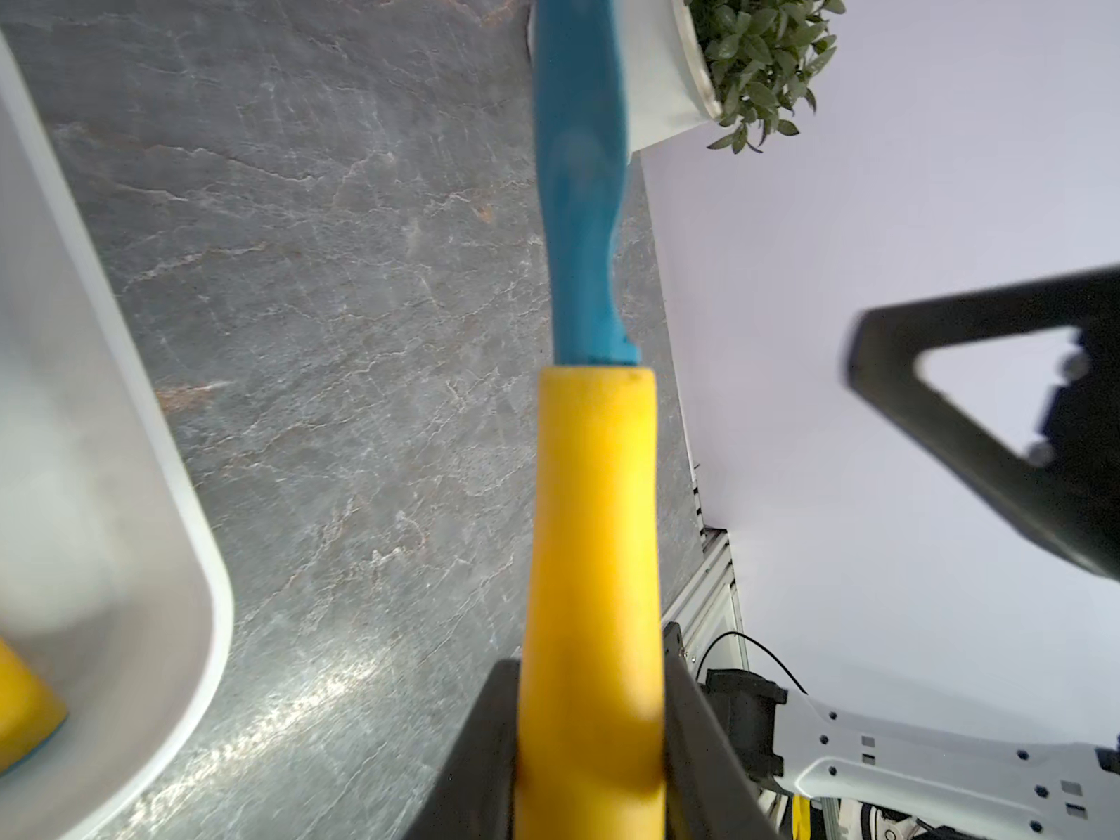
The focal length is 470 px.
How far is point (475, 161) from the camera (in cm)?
36.1
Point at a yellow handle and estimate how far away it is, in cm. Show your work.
Pixel: (592, 675)
Edges: (529, 605), (658, 605)
Size in pixels = 658 - 529 = 129 px
True size: about 1.9 cm
Distance = focal length * true size / size in pixels = 470 * 1.9 / 129 = 6.9 cm
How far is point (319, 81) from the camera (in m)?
0.267
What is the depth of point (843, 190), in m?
0.525
